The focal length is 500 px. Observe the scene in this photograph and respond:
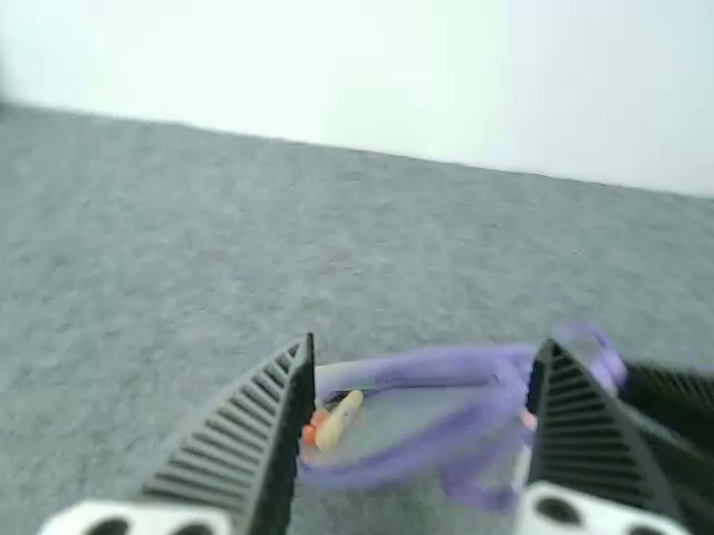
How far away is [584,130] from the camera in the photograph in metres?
0.575

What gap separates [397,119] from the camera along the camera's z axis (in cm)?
54.9

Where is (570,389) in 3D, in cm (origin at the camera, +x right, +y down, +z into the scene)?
(4.7, 2.7, 11.0)

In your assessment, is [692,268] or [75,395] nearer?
[75,395]

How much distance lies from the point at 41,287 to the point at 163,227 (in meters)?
0.106

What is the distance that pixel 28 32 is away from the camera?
46.2cm

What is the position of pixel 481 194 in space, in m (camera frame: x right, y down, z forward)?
(0.144, -0.083, 0.573)

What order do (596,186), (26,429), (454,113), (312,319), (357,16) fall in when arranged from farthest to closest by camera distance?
1. (596,186)
2. (454,113)
3. (357,16)
4. (312,319)
5. (26,429)

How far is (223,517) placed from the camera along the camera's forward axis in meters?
0.074

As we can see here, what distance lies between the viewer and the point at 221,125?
0.542 m

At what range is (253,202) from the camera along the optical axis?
1.617 ft

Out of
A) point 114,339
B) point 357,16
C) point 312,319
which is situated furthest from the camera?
point 357,16

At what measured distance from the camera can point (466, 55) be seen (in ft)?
1.630

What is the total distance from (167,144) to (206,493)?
49.3 cm

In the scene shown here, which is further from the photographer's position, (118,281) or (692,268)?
(692,268)

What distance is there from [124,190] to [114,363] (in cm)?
17.7

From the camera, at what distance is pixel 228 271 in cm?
43.8

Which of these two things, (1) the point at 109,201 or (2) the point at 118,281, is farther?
(1) the point at 109,201

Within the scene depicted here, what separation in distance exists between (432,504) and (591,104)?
1.453 feet

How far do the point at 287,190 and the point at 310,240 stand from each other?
2.69 inches

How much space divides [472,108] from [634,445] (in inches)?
19.85

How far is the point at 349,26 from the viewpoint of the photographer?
47.0cm

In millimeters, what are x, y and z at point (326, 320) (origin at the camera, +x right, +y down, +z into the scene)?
(-25, 45, 429)
